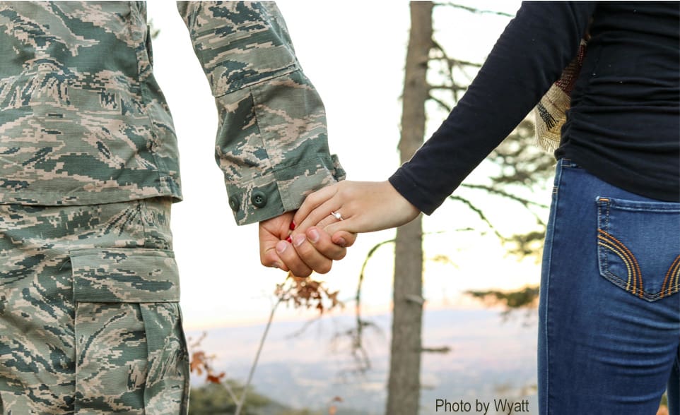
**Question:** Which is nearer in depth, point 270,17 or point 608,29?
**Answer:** point 608,29

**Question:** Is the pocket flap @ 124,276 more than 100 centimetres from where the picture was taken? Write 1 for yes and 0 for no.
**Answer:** 1

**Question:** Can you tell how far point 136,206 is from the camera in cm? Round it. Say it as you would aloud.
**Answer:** one hundred thirty-one centimetres

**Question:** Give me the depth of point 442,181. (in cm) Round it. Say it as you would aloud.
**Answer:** one hundred twenty-two centimetres

